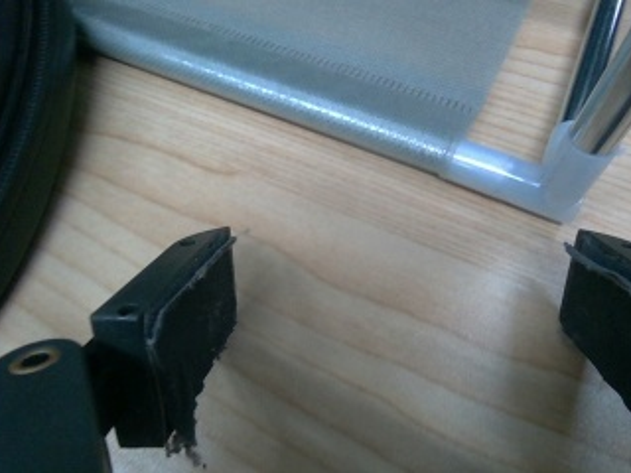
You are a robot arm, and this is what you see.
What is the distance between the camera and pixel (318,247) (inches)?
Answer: 4.3
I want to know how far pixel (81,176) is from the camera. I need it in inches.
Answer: 5.0
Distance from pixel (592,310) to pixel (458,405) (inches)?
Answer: 1.3
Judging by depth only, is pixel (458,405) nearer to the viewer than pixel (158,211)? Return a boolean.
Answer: true
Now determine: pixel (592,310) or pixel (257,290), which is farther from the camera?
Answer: pixel (257,290)
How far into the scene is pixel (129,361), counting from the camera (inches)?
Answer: 2.5
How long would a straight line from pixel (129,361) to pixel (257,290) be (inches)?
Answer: 1.7
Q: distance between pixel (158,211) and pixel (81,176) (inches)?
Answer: 1.1
